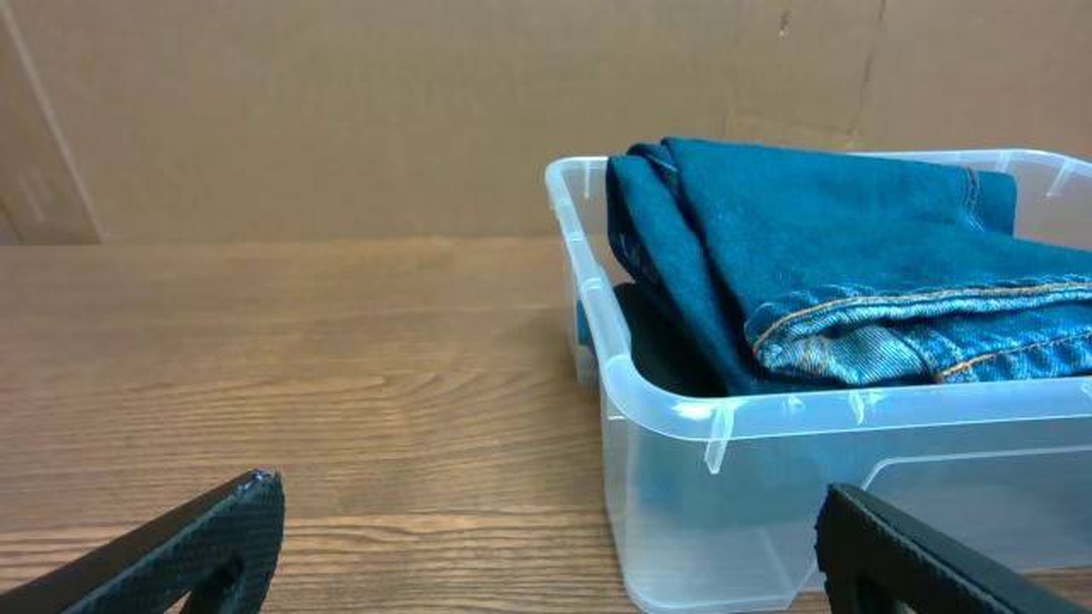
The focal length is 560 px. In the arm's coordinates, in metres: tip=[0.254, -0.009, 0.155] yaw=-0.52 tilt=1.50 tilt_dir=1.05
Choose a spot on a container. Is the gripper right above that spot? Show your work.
Container: at (968, 451)
Going straight down, the gripper lands: below the picture
Gap right in the picture ≈ 0.146 m
Gap up in the picture ≈ 0.075 m
Picture right, in the arm's axes = (cos(yaw), sin(yaw)) = (cos(-0.52), sin(-0.52)) = (0.868, -0.497)
Picture up, in the arm's axes = (-sin(yaw), cos(yaw)) = (0.497, 0.868)
Move = gap right × picture right + gap up × picture up = 0.146 × (0.868, -0.497) + 0.075 × (0.497, 0.868) = (0.164, -0.007) m
Goal = tip + move = (0.254, -0.009) + (0.164, -0.007) = (0.418, -0.016) m
Distance to move = √(0.164² + (-0.007)²) = 0.164 m
Lined up (within 0.02 m)? 0.164 ≥ 0.02, so no
